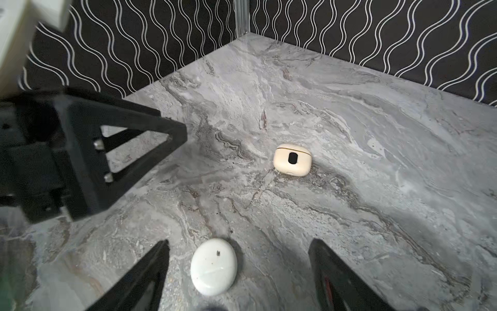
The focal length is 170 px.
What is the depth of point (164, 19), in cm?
44.5
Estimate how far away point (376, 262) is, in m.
0.188
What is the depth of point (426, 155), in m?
0.262
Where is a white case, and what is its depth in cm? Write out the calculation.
Location: (213, 266)
Opposite edges: (190, 268), (237, 265)
Span in pixels = √((237 - 190)² + (268 - 265)²) = 47 px
Actual span ≈ 4.9 cm
Distance = focal length × actual span / span in pixels = 170 × 4.9 / 47 = 17.7 cm
